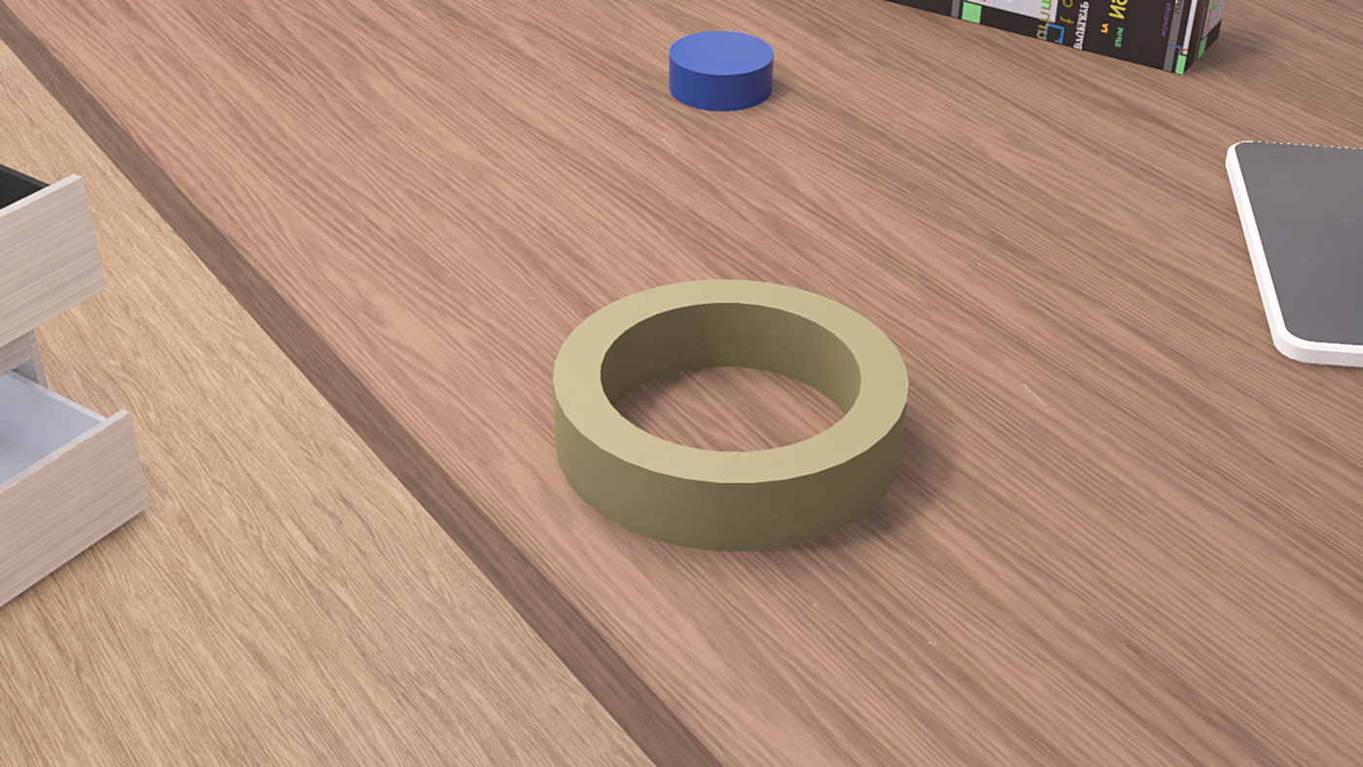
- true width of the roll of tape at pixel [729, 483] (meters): 0.099
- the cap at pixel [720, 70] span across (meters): 0.041
